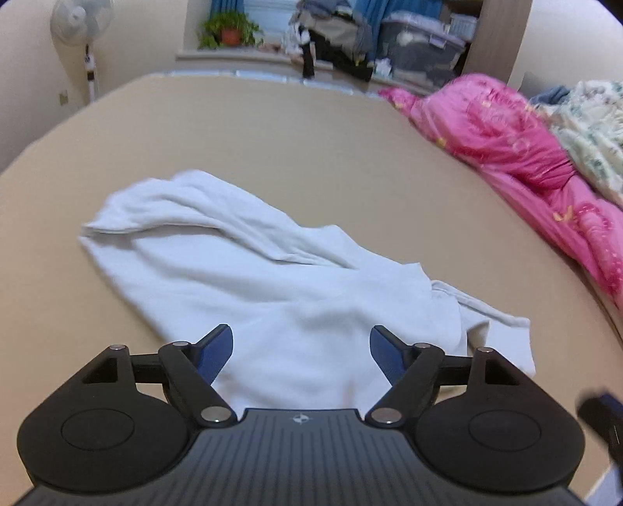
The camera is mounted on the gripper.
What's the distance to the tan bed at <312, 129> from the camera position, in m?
0.686m
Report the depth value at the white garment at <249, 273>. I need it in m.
0.257m
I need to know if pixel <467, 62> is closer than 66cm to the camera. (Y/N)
N
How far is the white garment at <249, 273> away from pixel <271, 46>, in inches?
76.3in
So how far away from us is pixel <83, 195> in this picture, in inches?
14.4in
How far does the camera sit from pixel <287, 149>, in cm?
57.2cm
